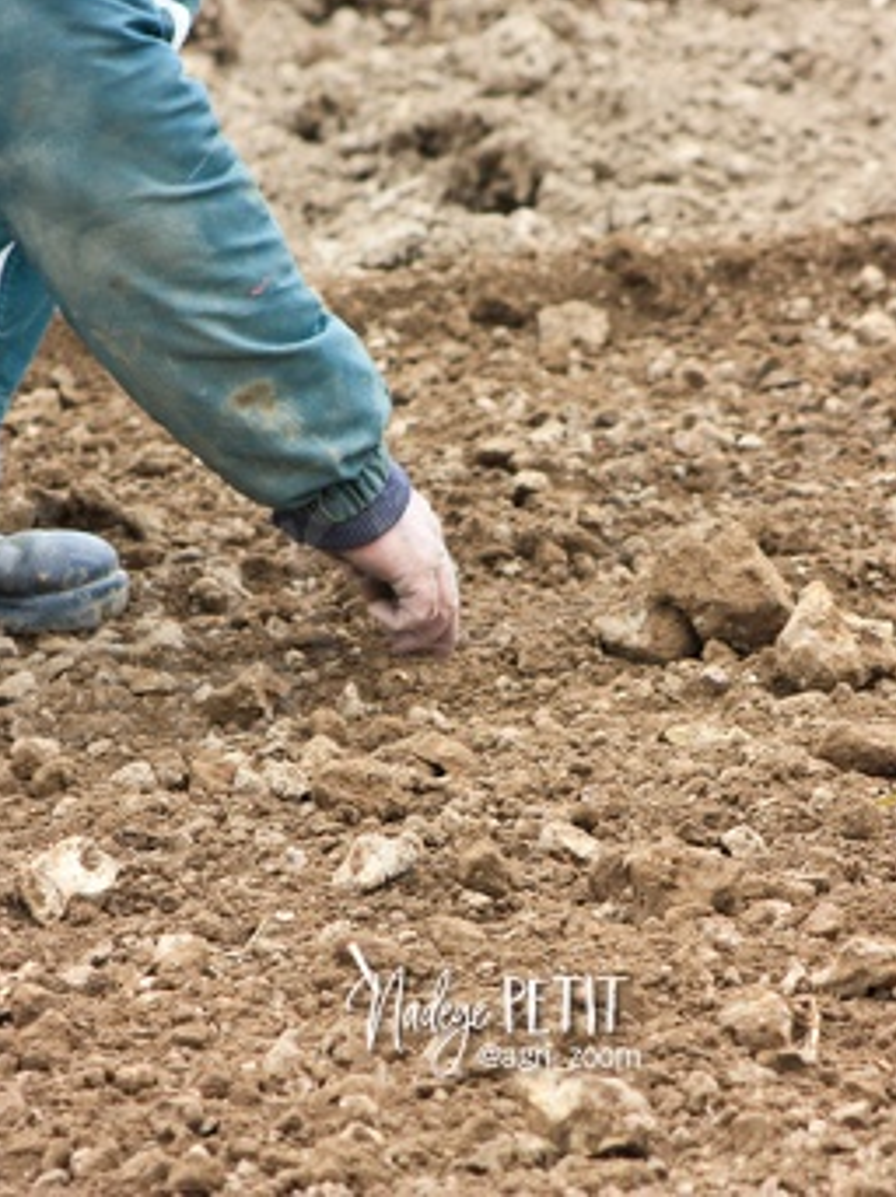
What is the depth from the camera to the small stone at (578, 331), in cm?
828.9
